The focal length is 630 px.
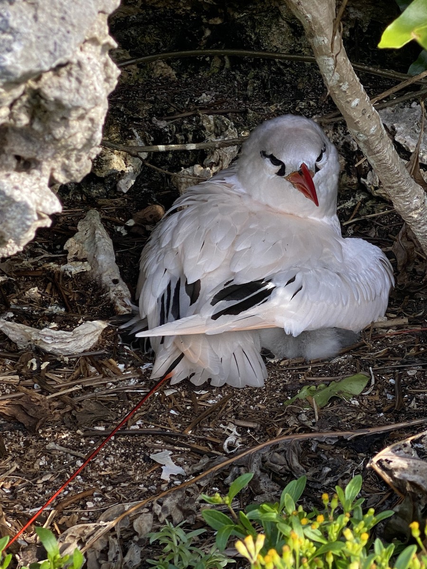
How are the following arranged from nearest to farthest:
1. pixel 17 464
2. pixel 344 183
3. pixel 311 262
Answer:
pixel 17 464 → pixel 311 262 → pixel 344 183

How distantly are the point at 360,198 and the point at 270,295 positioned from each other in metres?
1.71

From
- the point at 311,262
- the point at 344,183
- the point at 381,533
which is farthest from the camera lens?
the point at 344,183

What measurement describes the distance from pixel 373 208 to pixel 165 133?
1464mm

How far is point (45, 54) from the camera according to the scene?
1459mm

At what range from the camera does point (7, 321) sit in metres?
3.15

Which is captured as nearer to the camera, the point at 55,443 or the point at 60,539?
the point at 60,539

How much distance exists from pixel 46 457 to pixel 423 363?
1.75 m

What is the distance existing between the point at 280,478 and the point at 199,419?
1.74 ft

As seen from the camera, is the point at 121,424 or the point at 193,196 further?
the point at 193,196

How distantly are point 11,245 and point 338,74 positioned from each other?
145 cm

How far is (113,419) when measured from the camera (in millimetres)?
2752

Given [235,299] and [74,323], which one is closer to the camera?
[235,299]

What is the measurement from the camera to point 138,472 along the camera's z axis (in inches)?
98.0

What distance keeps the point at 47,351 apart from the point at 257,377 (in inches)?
40.5

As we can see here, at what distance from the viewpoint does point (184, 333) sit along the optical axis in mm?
2654

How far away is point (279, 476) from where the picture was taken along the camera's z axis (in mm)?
2396

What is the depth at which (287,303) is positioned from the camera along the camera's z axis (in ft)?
9.13

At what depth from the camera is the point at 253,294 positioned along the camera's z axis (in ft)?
9.09

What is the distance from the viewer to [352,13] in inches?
158

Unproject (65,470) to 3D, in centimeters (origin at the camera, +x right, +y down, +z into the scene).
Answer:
(-58, 72, 247)

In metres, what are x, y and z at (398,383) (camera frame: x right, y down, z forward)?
(0.84, 0.45, 2.88)

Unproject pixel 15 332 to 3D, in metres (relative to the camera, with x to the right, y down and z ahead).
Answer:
(-0.97, 0.24, 3.10)
